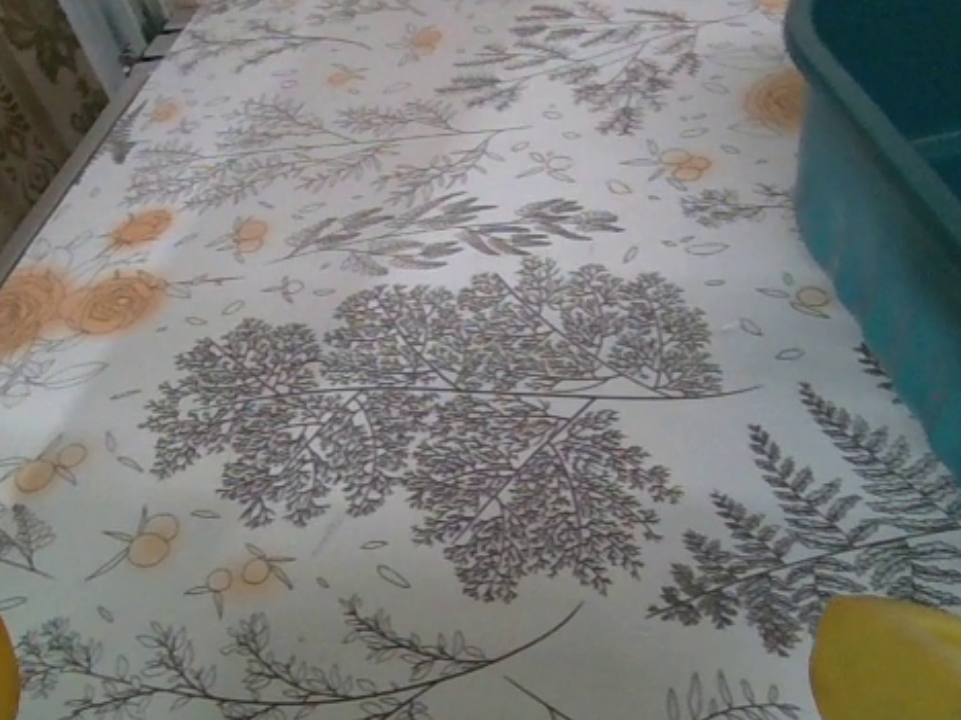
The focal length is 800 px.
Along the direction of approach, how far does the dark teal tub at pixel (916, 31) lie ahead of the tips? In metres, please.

Roughly 0.148 m

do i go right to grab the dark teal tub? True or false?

True

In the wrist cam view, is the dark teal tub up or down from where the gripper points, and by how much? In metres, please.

Up 0.057 m

